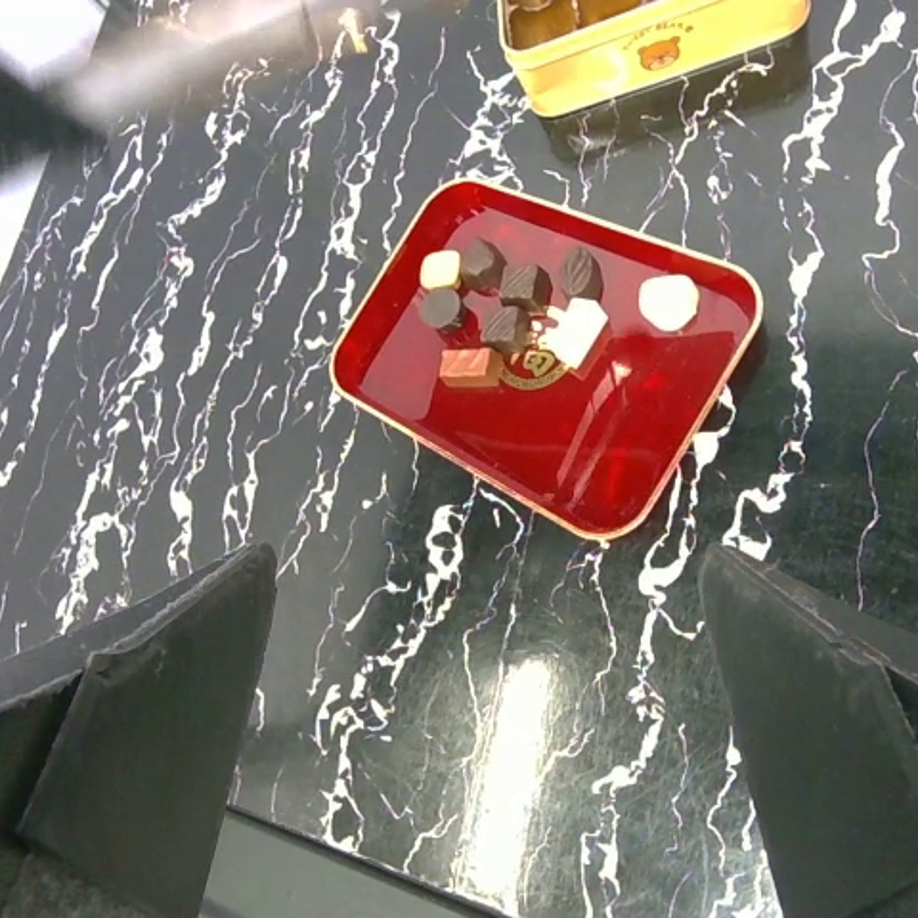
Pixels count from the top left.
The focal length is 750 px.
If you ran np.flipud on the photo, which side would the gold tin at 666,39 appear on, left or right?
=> right
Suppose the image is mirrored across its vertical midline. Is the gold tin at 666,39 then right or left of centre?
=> left
